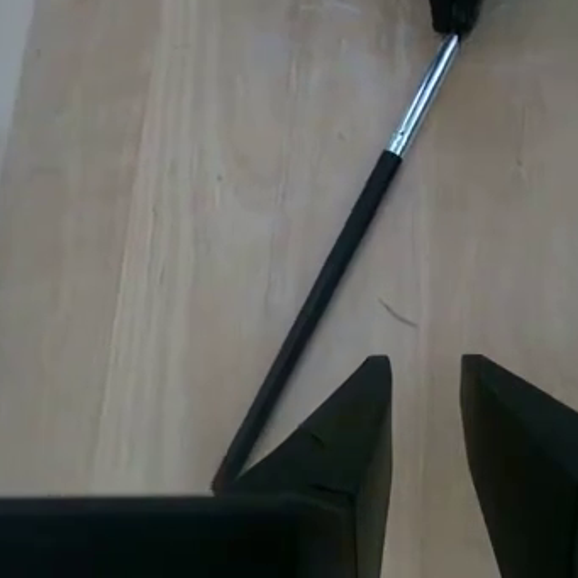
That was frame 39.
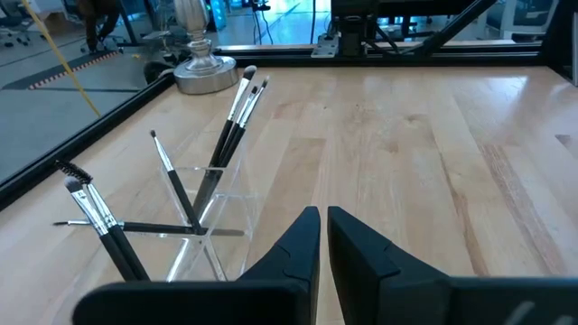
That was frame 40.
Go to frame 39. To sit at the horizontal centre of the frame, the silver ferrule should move left.
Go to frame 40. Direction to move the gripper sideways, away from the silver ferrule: right.
